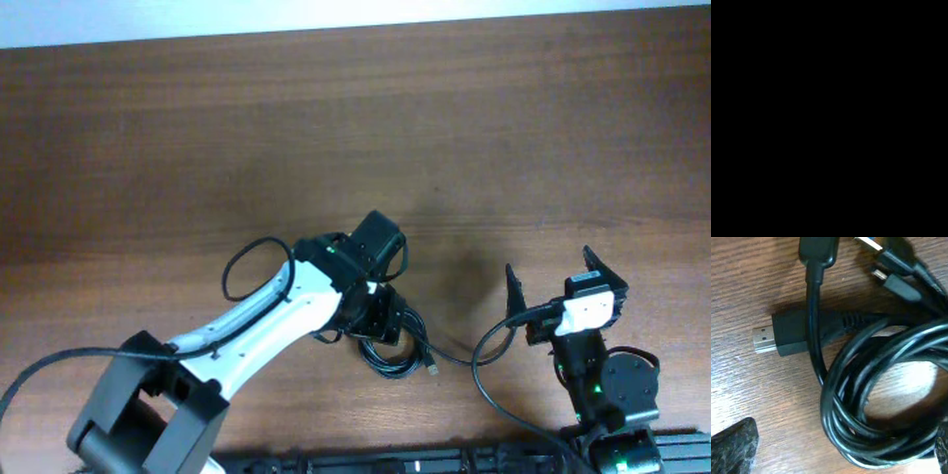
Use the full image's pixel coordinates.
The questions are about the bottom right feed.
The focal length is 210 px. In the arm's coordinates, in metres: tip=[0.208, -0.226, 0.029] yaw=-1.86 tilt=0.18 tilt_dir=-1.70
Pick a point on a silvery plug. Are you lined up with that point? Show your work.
Silvery plug: pixel (761, 338)
Where the gripper would land: (844, 413)
Gap right in the picture ≈ -0.036 m
Gap up in the picture ≈ 0.037 m
Picture right, in the arm's axes = (cos(yaw), sin(yaw)) = (cos(-1.86), sin(-1.86)) = (-0.285, -0.958)
Picture up, in the arm's axes = (-sin(yaw), cos(yaw)) = (0.958, -0.285)
Move = gap right × picture right + gap up × picture up = -0.036 × (-0.285, -0.958) + 0.037 × (0.958, -0.285) = (0.046, 0.024) m
Target = tip + move = (0.208, -0.226) + (0.046, 0.024) = (0.254, -0.202) m
Distance to move = √(0.046² + 0.024²) = 0.052 m
Lined up (within 0.02 m)? 0.052 ≥ 0.02, so no
